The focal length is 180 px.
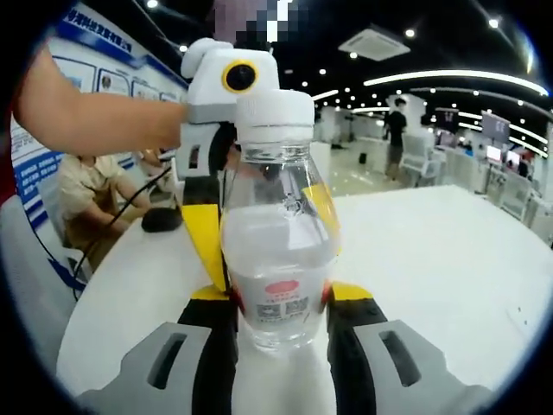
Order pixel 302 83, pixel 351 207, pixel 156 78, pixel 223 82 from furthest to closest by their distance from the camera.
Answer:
pixel 302 83 → pixel 156 78 → pixel 351 207 → pixel 223 82

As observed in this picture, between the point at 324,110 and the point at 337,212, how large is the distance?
5.16 m

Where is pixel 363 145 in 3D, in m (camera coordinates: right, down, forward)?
(2.173, -1.518, 4.298)

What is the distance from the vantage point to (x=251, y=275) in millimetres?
69

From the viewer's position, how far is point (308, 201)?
0.07m

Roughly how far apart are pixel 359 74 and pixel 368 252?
17.051ft

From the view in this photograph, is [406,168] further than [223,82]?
Yes

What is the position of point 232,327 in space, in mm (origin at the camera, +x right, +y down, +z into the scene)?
(-22, 57, 68)

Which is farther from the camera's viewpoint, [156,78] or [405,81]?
[405,81]

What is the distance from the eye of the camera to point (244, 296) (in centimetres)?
7.6

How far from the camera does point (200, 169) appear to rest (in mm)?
114

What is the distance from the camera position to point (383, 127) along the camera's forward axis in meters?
4.10

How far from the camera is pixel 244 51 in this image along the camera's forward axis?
101 mm

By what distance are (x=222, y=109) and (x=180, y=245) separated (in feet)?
0.75

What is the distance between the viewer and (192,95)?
11.1 cm

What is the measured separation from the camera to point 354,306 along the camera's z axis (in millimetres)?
74

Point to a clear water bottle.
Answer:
[277, 252]

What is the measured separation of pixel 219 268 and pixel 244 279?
2.6cm
